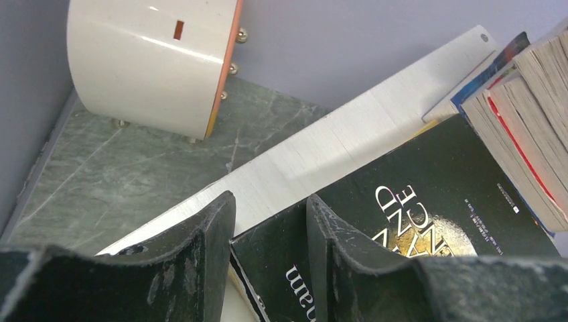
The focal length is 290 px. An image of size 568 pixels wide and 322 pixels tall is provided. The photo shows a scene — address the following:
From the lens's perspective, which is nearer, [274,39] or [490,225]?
[490,225]

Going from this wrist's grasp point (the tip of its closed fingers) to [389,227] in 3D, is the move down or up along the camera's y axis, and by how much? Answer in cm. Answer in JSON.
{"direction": "down", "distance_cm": 1.9}

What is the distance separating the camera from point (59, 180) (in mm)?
442

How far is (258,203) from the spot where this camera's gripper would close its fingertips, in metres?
0.032

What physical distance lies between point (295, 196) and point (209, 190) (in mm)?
55

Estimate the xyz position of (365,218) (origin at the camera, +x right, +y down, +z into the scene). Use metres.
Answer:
(0.046, 0.031, 0.160)

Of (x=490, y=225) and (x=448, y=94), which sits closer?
(x=490, y=225)

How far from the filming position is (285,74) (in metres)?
0.612

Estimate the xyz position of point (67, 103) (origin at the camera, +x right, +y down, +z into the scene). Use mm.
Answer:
(-367, -101, 488)

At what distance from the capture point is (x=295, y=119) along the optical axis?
65.0 centimetres

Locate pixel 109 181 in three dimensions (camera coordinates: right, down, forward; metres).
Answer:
(-0.282, 0.030, 0.466)

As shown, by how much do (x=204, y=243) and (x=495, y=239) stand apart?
201 mm

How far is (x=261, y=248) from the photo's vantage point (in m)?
0.133

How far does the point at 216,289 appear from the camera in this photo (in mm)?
111

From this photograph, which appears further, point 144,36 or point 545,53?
point 144,36

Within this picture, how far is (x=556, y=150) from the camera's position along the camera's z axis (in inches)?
8.36

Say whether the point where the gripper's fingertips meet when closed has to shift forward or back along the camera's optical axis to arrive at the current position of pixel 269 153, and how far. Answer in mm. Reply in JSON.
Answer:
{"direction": "forward", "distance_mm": 45}

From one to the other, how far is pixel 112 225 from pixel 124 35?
28.6cm

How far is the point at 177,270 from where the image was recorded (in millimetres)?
70

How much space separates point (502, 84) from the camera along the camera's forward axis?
22.1cm

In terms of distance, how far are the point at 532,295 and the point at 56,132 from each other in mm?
589

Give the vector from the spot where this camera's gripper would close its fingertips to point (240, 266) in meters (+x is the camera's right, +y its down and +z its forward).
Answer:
(-0.013, 0.029, -0.020)

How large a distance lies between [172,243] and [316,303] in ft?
0.219

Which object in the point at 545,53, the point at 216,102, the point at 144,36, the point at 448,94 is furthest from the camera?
the point at 216,102

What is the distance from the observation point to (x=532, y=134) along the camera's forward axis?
8.60 inches

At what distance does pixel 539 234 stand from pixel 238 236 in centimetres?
22.9

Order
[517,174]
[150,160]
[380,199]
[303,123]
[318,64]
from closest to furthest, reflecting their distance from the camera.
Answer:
[380,199]
[517,174]
[150,160]
[318,64]
[303,123]
